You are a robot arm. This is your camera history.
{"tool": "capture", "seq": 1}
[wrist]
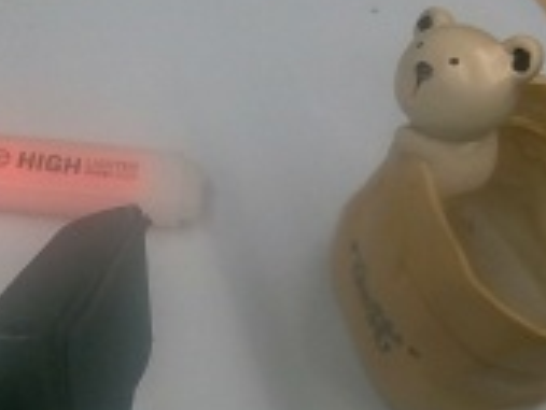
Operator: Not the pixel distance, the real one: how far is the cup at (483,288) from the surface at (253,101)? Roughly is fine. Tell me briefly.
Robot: 6 inches
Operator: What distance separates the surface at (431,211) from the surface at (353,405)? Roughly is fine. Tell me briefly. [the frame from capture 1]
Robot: Around 3 inches, point to point.
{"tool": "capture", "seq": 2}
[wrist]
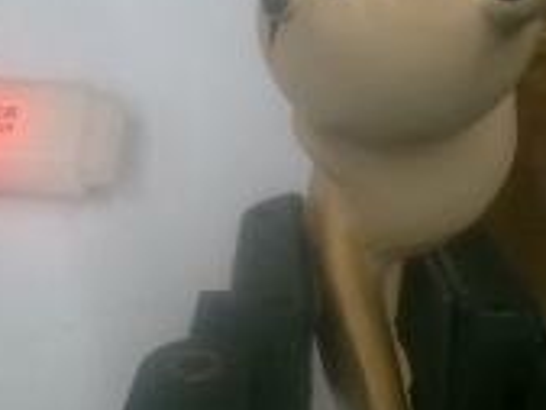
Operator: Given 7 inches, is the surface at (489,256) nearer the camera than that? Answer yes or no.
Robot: yes
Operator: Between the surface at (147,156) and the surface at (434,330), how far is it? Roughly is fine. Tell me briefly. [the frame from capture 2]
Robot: Estimated: 4 inches.
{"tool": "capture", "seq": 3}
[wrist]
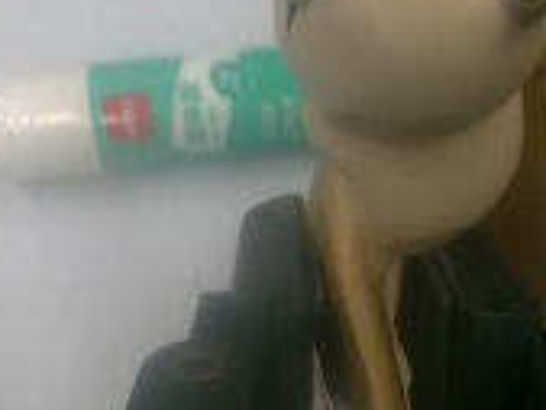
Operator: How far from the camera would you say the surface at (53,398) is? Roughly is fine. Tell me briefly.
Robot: 6 inches or so.
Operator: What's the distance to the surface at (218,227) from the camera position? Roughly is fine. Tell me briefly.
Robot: Maybe 7 inches.
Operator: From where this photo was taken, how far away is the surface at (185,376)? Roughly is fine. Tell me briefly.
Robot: The depth is 3 inches.
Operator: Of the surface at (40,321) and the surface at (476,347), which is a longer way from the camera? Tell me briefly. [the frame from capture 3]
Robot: The surface at (40,321).
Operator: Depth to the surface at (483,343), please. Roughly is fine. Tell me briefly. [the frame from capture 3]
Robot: The camera is 3 inches from the surface at (483,343).
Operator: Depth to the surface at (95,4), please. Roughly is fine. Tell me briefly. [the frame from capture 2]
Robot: 7 inches from the camera.
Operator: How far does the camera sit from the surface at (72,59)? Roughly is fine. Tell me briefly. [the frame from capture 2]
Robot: The camera is 7 inches from the surface at (72,59).
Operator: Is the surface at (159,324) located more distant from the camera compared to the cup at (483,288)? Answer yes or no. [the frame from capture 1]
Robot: yes
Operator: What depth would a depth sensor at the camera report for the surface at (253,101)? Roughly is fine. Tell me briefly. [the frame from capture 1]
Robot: 11 inches from the camera.
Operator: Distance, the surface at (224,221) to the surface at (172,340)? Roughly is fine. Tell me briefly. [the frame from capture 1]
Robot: 2 inches or so.
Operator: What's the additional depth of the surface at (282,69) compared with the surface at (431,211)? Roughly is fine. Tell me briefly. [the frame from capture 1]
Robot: 5 inches behind.
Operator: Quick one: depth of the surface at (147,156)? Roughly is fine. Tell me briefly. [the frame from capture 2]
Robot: 7 inches.
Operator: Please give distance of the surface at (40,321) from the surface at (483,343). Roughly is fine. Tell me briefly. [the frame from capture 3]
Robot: About 5 inches apart.
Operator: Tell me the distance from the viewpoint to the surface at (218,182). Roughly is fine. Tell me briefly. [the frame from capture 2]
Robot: I'd say 6 inches.
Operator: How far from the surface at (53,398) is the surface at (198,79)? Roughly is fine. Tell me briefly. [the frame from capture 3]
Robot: Just about 3 inches.
